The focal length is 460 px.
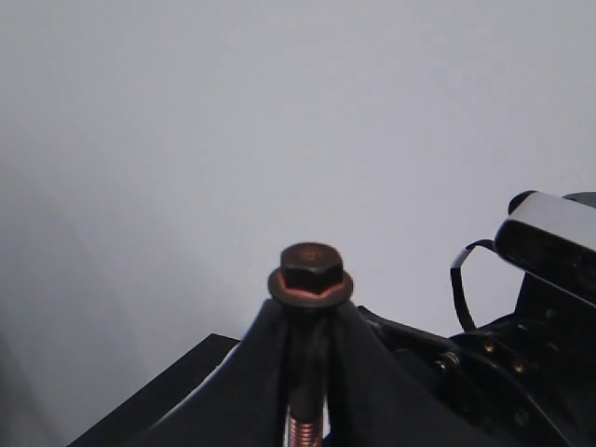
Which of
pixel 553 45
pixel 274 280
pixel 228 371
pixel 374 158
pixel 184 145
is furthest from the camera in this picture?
pixel 184 145

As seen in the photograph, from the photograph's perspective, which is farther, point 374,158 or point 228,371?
point 374,158

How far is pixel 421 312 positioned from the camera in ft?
2.33

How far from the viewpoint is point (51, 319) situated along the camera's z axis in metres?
1.05

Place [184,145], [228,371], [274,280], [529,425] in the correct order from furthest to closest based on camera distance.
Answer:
[184,145] > [529,425] > [274,280] > [228,371]

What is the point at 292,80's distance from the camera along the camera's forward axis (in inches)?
26.98

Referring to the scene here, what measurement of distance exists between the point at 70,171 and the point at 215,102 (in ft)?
1.19

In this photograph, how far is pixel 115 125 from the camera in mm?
826

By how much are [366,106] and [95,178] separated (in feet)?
1.77

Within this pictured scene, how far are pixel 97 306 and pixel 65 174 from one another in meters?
0.29

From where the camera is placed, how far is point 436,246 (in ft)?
2.24

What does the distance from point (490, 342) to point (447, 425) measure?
4.66 inches

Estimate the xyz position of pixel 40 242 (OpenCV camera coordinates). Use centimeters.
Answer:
(-55.3, 8.3, 99.2)

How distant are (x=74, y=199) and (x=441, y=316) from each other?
2.359ft

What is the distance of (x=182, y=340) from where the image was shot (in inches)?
36.16

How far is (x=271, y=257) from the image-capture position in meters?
0.79

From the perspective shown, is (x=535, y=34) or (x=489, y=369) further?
(x=535, y=34)

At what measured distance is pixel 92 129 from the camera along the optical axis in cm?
84.7

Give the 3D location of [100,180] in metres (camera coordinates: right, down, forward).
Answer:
(-0.377, -0.044, 0.877)

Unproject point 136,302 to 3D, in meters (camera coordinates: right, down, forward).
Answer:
(-0.329, 0.200, 0.935)

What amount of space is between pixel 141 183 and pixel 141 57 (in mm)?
222

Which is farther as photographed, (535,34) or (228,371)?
(535,34)

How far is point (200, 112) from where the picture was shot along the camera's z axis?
756 millimetres
